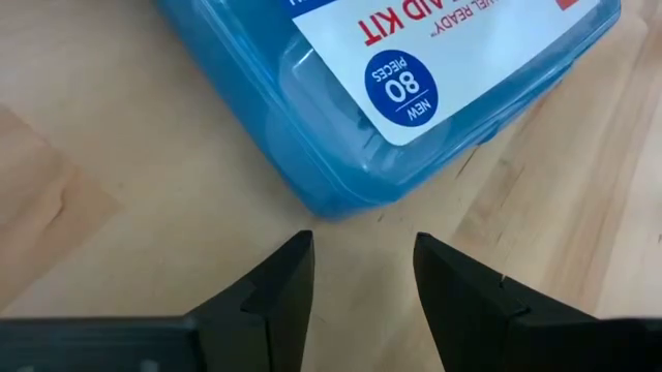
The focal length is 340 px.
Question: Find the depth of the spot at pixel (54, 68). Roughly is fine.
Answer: 10 centimeters

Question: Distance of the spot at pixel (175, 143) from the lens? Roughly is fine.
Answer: 11 centimeters

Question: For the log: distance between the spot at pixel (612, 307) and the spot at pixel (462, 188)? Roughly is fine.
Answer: 11 centimeters

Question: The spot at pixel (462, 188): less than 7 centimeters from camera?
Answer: No

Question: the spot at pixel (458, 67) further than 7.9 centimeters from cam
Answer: Yes

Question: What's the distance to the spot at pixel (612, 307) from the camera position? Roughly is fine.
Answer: 17 centimeters

